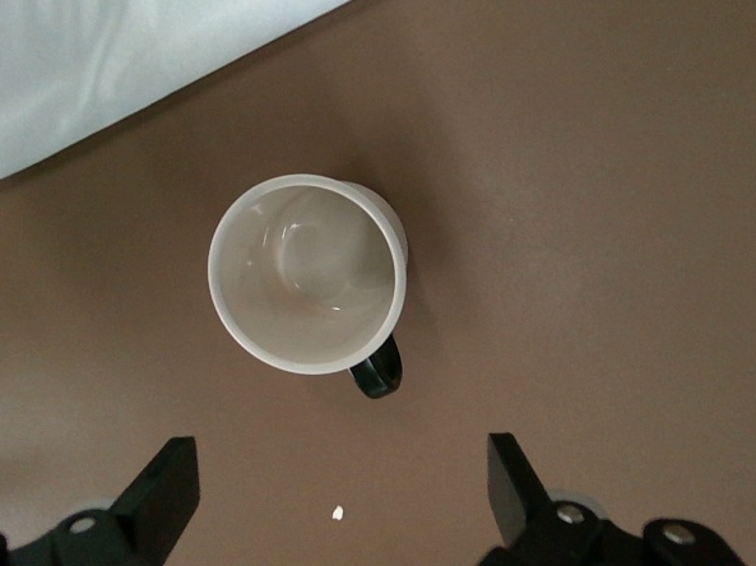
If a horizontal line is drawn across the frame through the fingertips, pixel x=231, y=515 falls below it.
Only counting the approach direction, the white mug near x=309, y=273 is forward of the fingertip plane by 16 centimeters.
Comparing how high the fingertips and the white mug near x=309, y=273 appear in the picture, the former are lower.
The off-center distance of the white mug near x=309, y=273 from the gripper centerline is 3 centimeters to the left.
